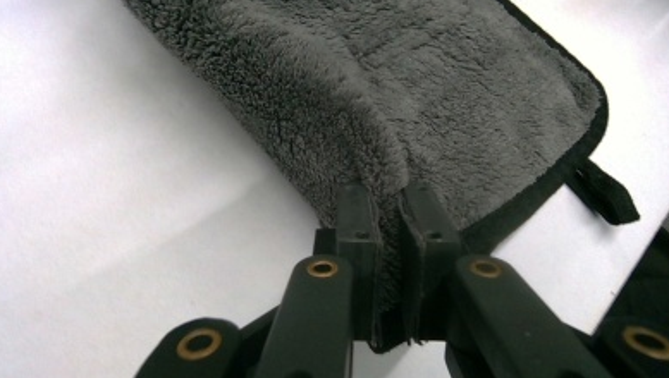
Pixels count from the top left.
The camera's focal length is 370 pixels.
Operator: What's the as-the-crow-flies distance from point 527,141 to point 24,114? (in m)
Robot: That's roughly 0.171 meters.
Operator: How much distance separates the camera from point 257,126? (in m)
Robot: Close to 0.101 meters.
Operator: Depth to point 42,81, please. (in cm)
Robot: The camera is 13.1 centimeters from point 42,81.
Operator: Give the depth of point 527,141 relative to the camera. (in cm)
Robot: 12.9 centimeters or so.
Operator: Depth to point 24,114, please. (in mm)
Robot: Looks like 125 millimeters.
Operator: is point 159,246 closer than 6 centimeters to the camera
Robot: no
